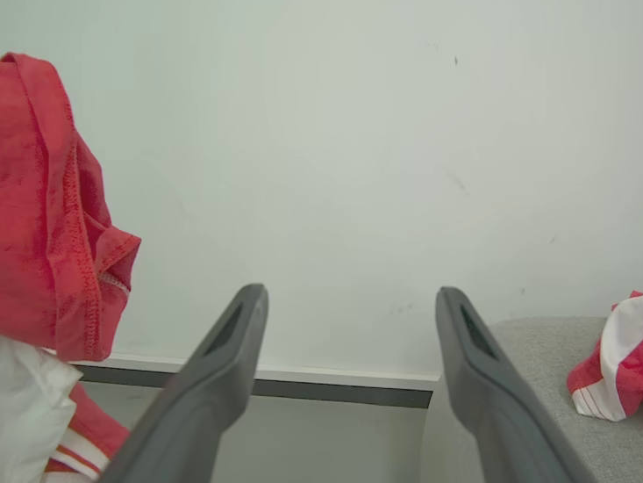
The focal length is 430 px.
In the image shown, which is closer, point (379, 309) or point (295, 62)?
point (295, 62)

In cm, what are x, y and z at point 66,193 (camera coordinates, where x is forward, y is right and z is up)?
(20.6, -11.7, 2.2)

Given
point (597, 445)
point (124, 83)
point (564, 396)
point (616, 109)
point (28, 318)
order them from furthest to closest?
point (124, 83), point (616, 109), point (564, 396), point (597, 445), point (28, 318)

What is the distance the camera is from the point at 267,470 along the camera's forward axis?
66.1 cm

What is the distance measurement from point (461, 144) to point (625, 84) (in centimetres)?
22.7

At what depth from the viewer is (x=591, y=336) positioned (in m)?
0.39

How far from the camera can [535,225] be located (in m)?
0.63

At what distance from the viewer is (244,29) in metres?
0.60

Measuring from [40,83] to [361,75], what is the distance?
17.99 inches

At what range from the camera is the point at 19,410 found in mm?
217

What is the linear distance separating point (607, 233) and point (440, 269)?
0.849 ft

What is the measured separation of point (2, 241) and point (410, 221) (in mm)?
544

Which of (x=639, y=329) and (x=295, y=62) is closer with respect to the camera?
(x=639, y=329)

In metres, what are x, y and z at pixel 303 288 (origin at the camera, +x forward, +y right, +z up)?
(0.728, -0.032, -0.080)

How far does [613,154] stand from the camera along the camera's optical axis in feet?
1.90

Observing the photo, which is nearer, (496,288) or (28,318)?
(28,318)

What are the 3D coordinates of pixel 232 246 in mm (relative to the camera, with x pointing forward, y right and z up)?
(719, -146, -9)

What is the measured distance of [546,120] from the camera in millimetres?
580

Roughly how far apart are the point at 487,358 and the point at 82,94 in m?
0.74

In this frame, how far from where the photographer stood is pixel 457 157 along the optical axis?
616mm

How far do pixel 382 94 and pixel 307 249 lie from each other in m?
0.26

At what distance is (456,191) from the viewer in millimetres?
634

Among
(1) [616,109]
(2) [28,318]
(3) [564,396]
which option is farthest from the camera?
(1) [616,109]
